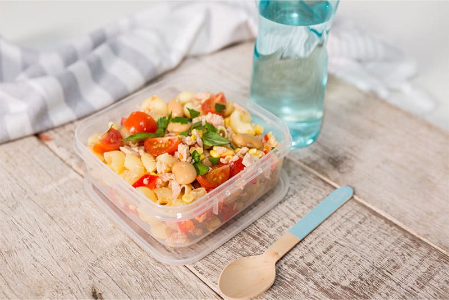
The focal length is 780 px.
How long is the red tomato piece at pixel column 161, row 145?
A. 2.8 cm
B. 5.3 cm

A

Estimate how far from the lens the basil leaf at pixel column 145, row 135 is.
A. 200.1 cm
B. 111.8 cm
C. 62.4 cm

C

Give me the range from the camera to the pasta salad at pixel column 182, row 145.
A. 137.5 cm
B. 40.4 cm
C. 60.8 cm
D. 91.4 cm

C

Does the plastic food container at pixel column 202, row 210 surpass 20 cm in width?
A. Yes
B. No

B

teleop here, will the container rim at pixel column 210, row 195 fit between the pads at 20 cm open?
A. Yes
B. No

A

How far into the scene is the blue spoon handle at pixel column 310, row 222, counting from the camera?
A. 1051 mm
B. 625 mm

B

